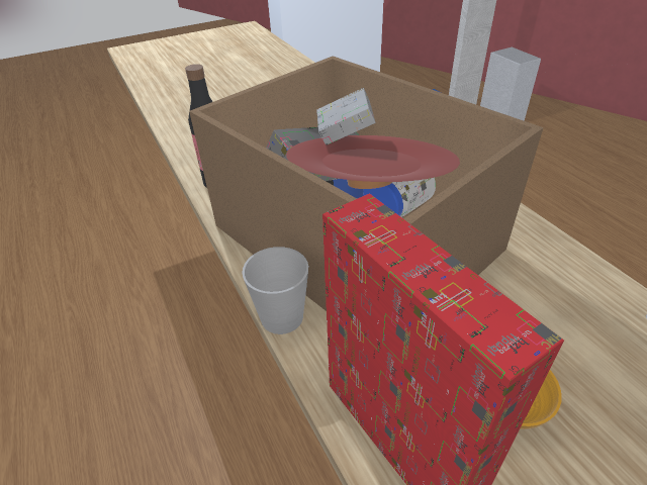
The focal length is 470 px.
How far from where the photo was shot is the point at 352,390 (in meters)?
0.528

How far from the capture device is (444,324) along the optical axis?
320 mm

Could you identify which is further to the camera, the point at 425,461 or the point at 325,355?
the point at 325,355

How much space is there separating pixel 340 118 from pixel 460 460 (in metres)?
0.508

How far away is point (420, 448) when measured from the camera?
0.434 meters

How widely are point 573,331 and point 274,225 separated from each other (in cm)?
44.0

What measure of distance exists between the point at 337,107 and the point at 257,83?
0.645 meters

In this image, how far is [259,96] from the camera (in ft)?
2.504

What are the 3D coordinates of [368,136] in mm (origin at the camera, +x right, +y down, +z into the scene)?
(75, -176, 785)

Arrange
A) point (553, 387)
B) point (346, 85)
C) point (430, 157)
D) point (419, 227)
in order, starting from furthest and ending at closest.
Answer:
point (346, 85)
point (430, 157)
point (553, 387)
point (419, 227)

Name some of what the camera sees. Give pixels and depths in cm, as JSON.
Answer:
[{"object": "cup", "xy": [274, 278], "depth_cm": 67.3}, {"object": "box", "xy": [345, 116], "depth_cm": 71.8}, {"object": "plate", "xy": [373, 159], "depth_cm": 69.7}]

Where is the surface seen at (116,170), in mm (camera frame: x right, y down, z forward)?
(-1189, -416, 2704)

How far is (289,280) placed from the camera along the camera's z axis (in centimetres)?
67.3

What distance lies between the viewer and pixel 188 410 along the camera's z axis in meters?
1.562

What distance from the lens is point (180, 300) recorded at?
193.2cm

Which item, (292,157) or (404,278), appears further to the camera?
(292,157)

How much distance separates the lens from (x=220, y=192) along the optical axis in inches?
29.80

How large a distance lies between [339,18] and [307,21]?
0.180 metres
